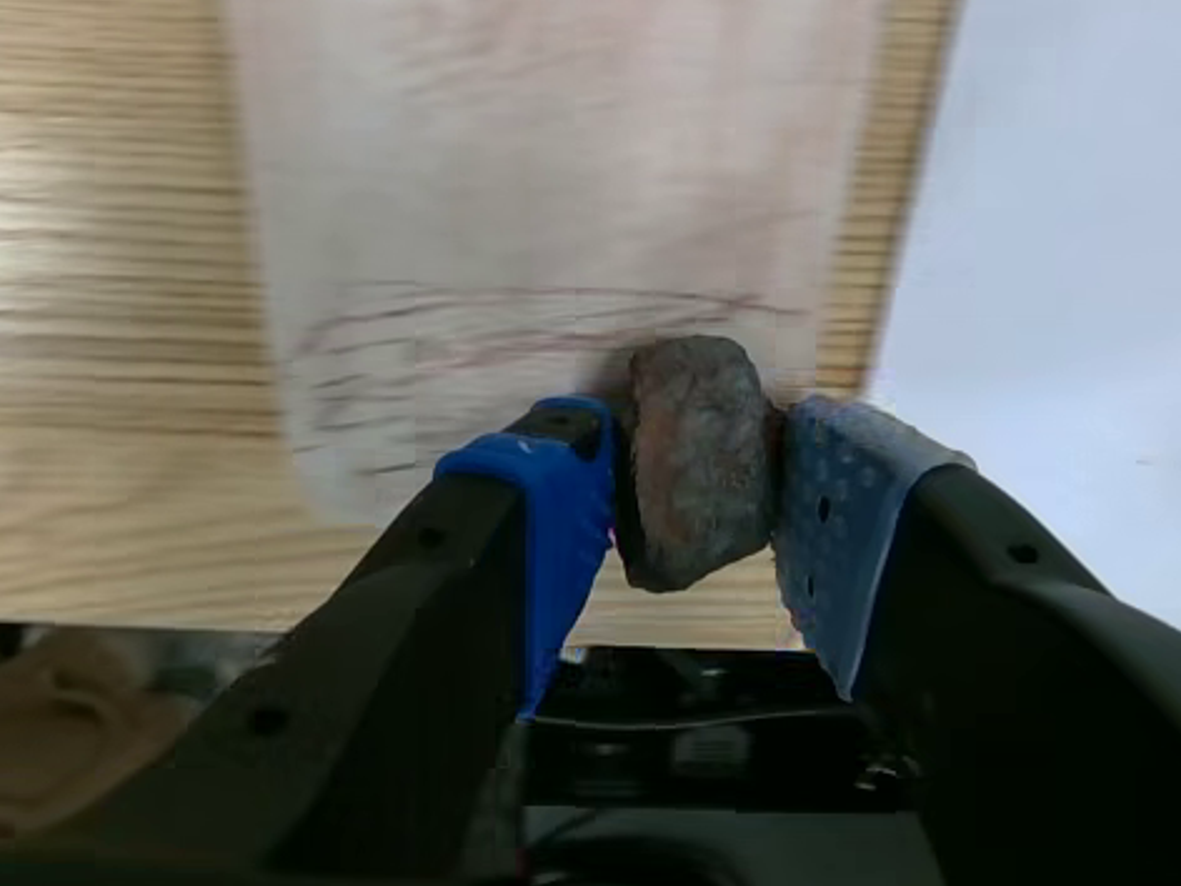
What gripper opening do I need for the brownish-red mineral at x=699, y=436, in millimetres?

About 22 mm.

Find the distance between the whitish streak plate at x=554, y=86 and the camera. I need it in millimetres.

The whitish streak plate at x=554, y=86 sits about 106 mm away.

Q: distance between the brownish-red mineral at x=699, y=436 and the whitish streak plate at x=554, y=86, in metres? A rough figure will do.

Around 0.05 m, point to point.

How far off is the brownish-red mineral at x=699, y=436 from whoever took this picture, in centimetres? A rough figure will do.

The brownish-red mineral at x=699, y=436 sits about 14 cm away.

